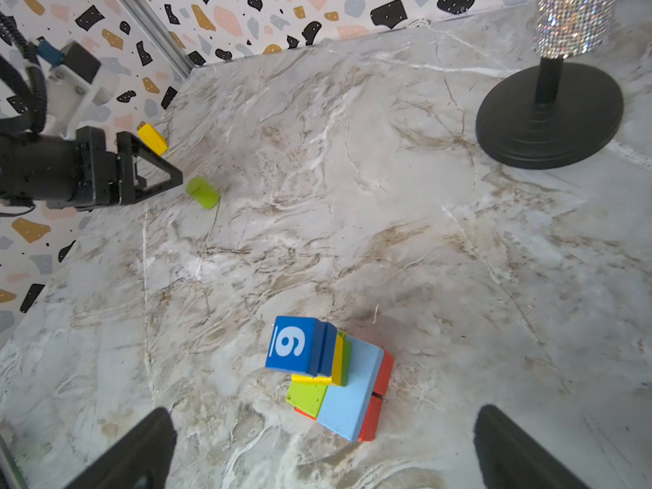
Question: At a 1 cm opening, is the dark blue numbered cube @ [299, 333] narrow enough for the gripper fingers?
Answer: No.

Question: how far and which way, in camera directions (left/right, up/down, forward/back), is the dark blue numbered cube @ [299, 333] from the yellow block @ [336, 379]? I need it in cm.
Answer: Left 2 cm, up 3 cm and back 2 cm.

